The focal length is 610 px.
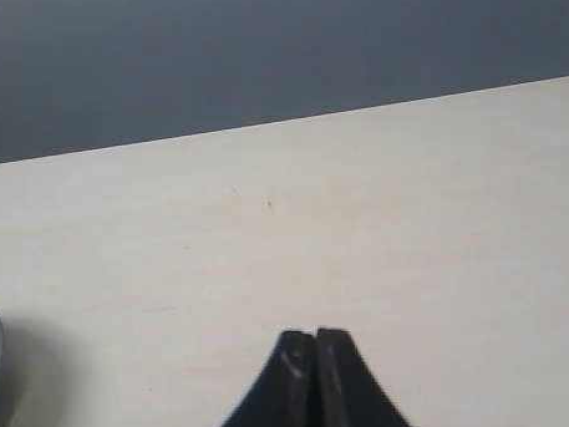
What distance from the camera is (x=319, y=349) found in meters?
0.108

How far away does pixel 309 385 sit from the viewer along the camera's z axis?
9.4cm

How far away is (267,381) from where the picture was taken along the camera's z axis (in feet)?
0.311

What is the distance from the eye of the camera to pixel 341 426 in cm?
8.2

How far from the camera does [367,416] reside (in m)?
0.084
